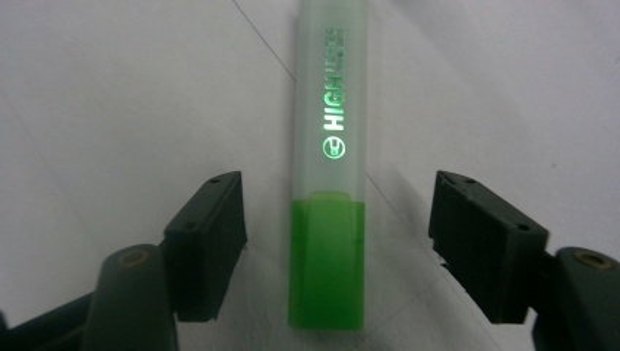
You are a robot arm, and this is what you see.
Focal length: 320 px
How much distance separates the camera from the surface at (366,152)? Give it in centimetres. Tell me briefly.
Answer: The depth of the surface at (366,152) is 11.5cm.
If you stretched a string from the surface at (164,161) straight to the surface at (284,223), how long would it be? Give it in centimetres. Use a full sentence.
Answer: The surface at (284,223) lies at a distance from the surface at (164,161) of about 4.9cm.
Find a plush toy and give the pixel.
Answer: I don't see any plush toy in this image.
What distance separates the green pen from the camera? Give it in centimetres. Use a full sentence.
Answer: The estimated depth of the green pen from the camera is 10.0cm.
